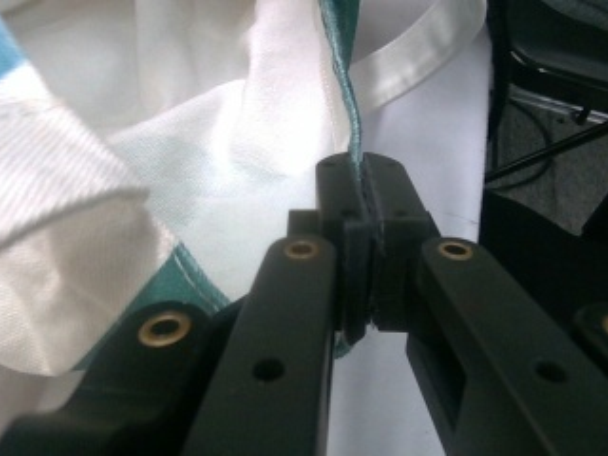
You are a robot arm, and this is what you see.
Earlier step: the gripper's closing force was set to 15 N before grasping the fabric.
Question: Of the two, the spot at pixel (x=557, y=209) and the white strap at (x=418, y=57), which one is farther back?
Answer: spot at pixel (x=557, y=209)

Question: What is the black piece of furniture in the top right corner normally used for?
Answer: Sitting on

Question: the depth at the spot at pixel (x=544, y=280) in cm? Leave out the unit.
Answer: 31.1

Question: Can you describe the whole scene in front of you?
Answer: My black gripper fingers are closed on the green edge of a white fabric item lying on a white surface. A white strap curves away behind the fabric. To the right, past the edge of the surface, there is a black chair and a cable on a grey floor.

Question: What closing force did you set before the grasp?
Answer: I set the closing force to 15 N.

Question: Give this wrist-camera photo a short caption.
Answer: Gripper pinching green-edged white fabric

